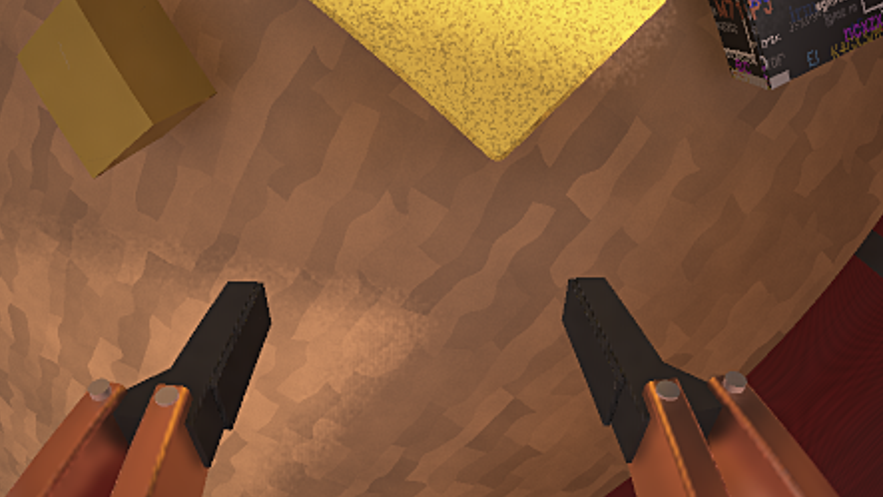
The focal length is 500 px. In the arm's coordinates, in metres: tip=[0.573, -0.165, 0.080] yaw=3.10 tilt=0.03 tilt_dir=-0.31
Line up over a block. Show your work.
Block: at (112, 72)
Where the gripper would land: (420, 200)
Offset right in the image ≈ -0.081 m
Offset up in the image ≈ 0.057 m
Image right, in the arm's axes = (cos(yaw), sin(yaw)) = (cos(3.10), sin(3.10)) = (-0.999, 0.042)
Image up, in the arm's axes = (-sin(yaw), cos(yaw)) = (-0.042, -0.999)
Move = offset right × image right + offset up × image up = -0.081 × (-0.999, 0.042) + 0.057 × (-0.042, -0.999) = (0.079, -0.060) m
Target = tip + move = (0.573, -0.165) + (0.079, -0.060) = (0.652, -0.225) m
Distance to move = √(0.079² + (-0.060)²) = 0.099 m
Lined up to begin with (within 0.02 m)? 0.099 ≥ 0.02, so no
